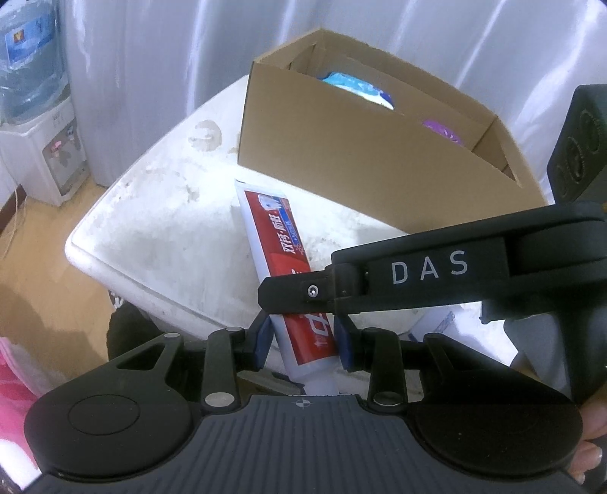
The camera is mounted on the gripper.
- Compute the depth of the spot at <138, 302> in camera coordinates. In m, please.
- 0.172 metres.
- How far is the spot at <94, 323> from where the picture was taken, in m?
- 0.631 metres.
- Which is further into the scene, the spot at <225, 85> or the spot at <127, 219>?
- The spot at <225, 85>.
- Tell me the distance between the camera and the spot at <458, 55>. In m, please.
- 0.356 metres.
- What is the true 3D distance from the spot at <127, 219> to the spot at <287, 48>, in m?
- 0.211 metres.
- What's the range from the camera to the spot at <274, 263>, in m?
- 0.143 metres.
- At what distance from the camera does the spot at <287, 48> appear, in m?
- 0.219 metres.
